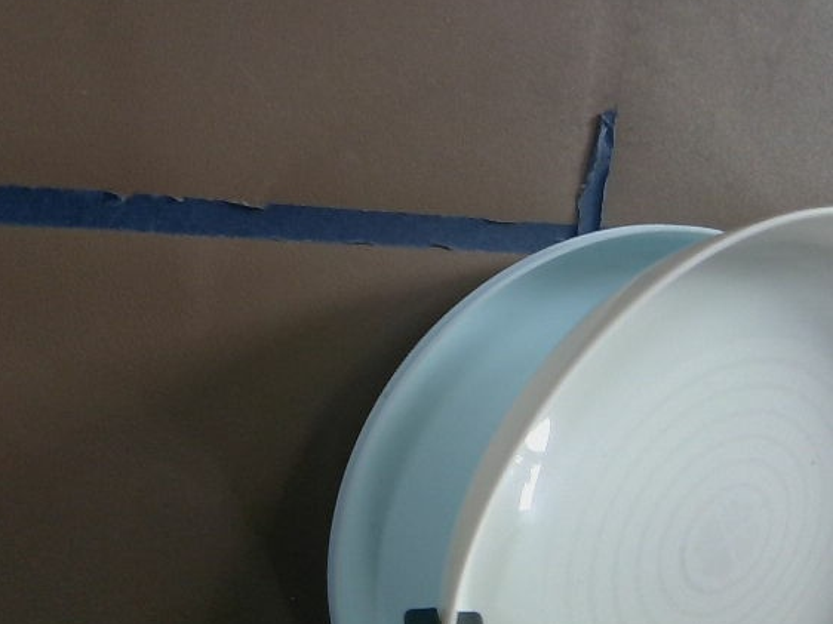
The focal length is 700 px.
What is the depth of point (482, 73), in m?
0.192
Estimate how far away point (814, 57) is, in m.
0.222
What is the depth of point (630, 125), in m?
0.207
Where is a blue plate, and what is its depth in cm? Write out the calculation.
Location: (426, 436)
Opposite edges: (329, 603), (610, 230)
Size in pixels = sqrt((610 - 329)^2 + (603 - 230)^2) = 467 px
Physical size: about 12.8 cm
Depth = focal length * physical size / size in pixels = 700 * 12.8 / 467 = 19.2 cm
